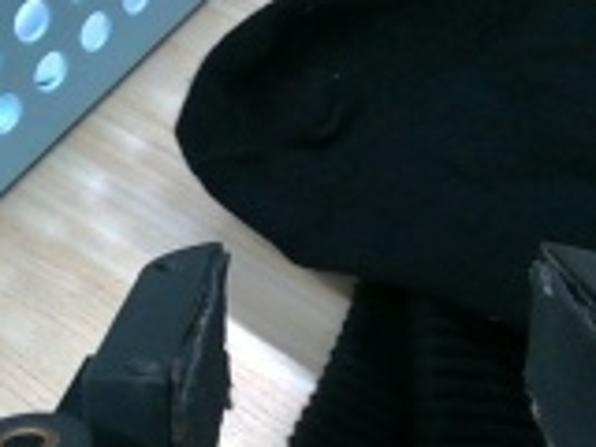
what depth is the surface at (374, 325) at
Use m. Number only. -> 0.16
Which of the surface at (586, 333) and the surface at (523, 87) is the camera farther from? -> surface at (523, 87)
how far away is the surface at (311, 203) from the surface at (374, 325)
Use m. Number only. -> 0.03
Tell me how far into the scene the surface at (374, 314) sits, measured from the camera. Use m. Number only. -> 0.16
Need depth of the surface at (553, 68) from the camera. Use m. Number only. -> 0.19
0.27 metres: is the surface at (311, 203) farther than that from the camera? -> No.
How far apart are the surface at (325, 318) and the surface at (586, 333) in real space, point to point (m)? Number only. -> 0.09
